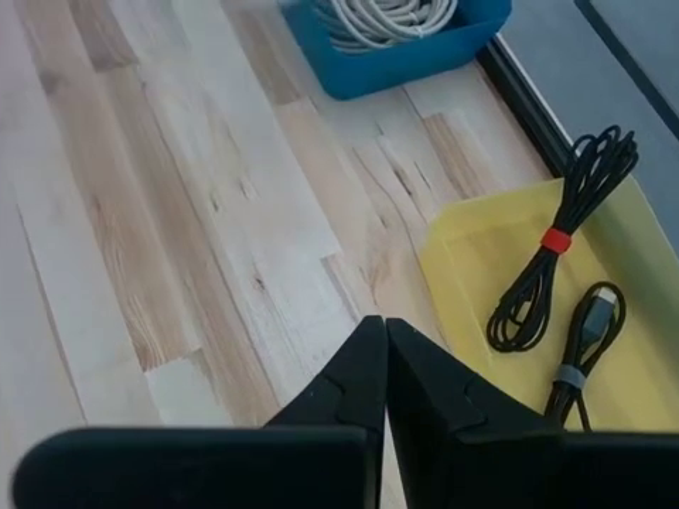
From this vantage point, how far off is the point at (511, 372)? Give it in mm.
372 millimeters

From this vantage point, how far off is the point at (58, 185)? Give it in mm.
365 millimeters

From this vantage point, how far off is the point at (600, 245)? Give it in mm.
419 millimeters

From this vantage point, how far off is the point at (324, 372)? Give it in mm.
74 millimeters

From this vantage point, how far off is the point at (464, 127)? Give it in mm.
450 millimeters

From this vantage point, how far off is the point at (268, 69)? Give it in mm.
435 millimeters

